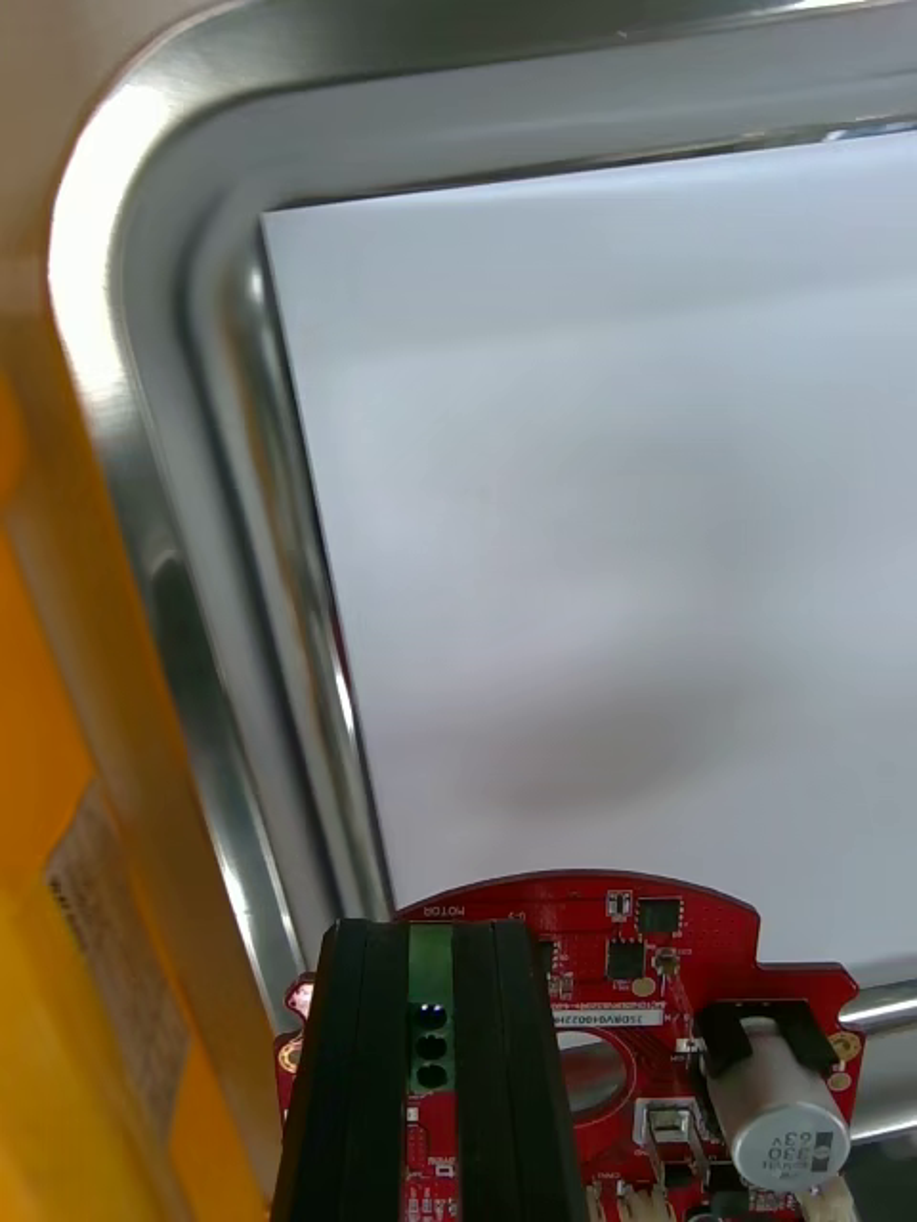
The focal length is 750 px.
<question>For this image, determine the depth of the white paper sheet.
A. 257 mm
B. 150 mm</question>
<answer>B</answer>
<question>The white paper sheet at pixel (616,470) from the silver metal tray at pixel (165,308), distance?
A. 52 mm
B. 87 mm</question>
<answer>B</answer>
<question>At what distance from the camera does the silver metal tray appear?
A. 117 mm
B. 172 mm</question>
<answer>A</answer>
